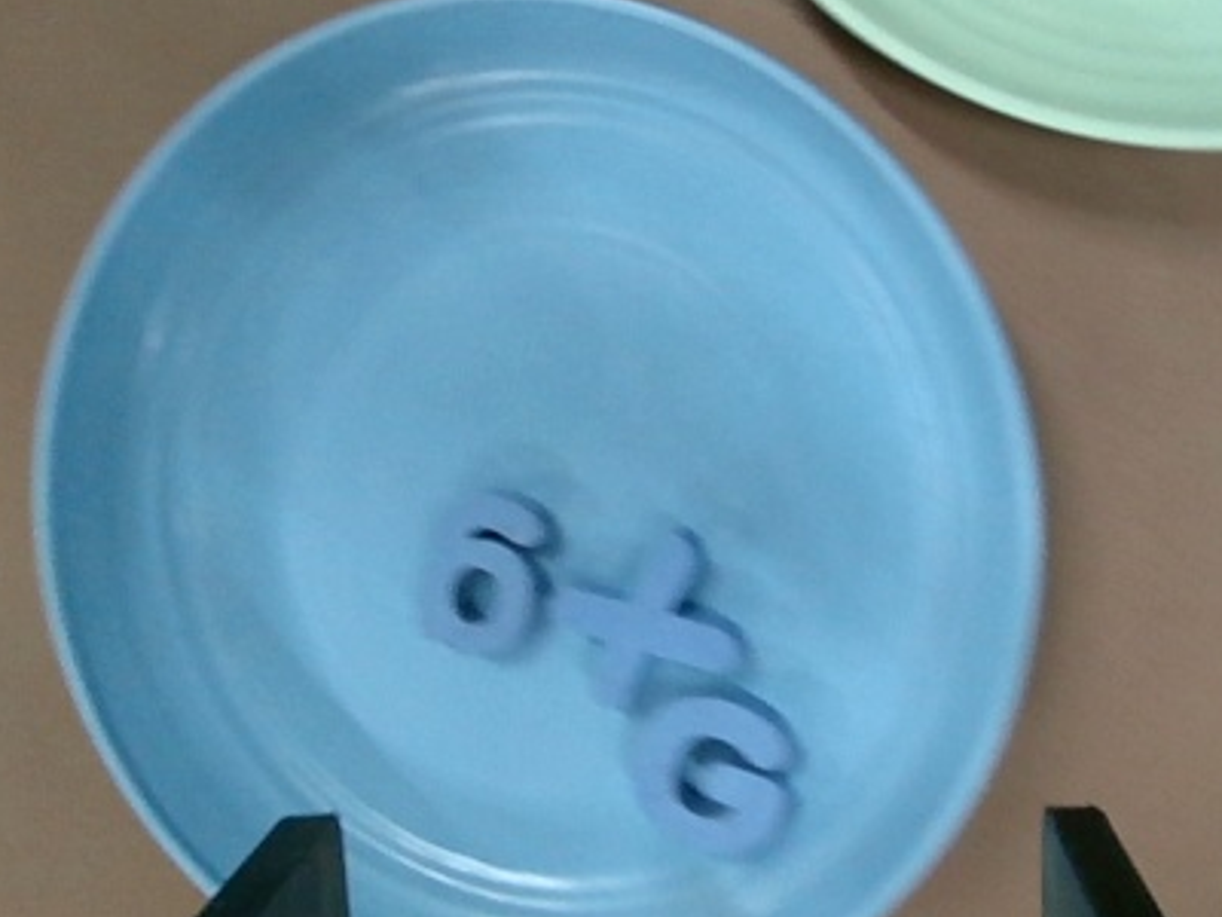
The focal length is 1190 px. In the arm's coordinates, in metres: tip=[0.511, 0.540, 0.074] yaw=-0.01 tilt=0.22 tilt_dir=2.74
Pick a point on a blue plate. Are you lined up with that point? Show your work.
Blue plate: pixel (539, 252)
Spot straight below the gripper: (788, 684)
Gap right in the image ≈ -0.051 m
Gap up in the image ≈ 0.087 m
Image right, in the arm's axes = (cos(yaw), sin(yaw)) = (cos(-0.01), sin(-0.01)) = (1.000, -0.010)
Image up, in the arm's axes = (-sin(yaw), cos(yaw)) = (0.010, 1.000)
Move = gap right * image right + gap up * image up = -0.051 * (1.000, -0.010) + 0.087 * (0.010, 1.000) = (-0.050, 0.088) m
New position = tip + move = (0.511, 0.540) + (-0.050, 0.088) = (0.461, 0.628) m
Distance to move = sqrt((-0.050)^2 + 0.088^2) = 0.101 m
Lined up (within 0.02 m)? 0.101 >= 0.02, so no
